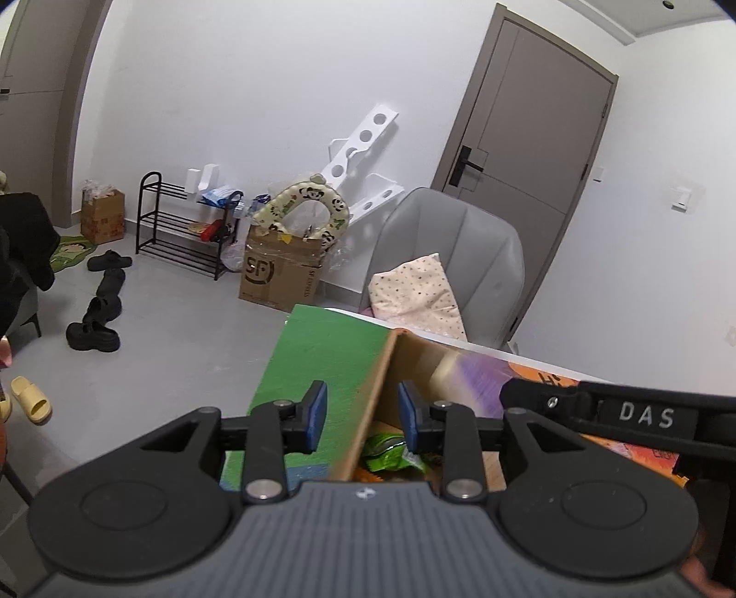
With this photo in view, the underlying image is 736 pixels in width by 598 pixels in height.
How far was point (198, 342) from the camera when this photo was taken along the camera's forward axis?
4.468 ft

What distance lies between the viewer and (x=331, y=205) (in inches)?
57.85

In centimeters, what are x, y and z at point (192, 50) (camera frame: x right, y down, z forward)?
(-101.5, -150.5, 139.0)

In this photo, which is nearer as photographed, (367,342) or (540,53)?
(367,342)

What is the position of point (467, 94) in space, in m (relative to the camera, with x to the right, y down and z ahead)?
(0.529, -1.115, 1.492)

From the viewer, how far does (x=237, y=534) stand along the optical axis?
45 mm

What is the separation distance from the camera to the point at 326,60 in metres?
1.451

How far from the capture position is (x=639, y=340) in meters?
1.035

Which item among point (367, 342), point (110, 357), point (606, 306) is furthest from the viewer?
point (606, 306)

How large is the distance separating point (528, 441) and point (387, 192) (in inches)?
69.45

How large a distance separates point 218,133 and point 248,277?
85.8 centimetres

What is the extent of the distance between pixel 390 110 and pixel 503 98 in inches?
24.69

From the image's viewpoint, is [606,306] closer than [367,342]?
No

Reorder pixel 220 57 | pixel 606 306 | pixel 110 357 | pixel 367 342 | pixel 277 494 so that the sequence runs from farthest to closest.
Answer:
pixel 220 57 > pixel 606 306 > pixel 110 357 > pixel 367 342 > pixel 277 494

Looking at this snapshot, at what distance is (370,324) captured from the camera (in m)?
0.481

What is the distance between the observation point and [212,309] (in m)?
1.581

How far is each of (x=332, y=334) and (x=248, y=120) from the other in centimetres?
168.3

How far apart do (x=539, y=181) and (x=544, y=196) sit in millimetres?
91

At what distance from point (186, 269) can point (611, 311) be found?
7.328ft

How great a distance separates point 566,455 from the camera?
6.4 centimetres

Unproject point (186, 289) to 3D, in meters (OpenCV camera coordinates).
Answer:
(-0.946, -0.097, 1.646)

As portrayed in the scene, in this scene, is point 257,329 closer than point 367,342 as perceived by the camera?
No

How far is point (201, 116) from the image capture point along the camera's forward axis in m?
1.583
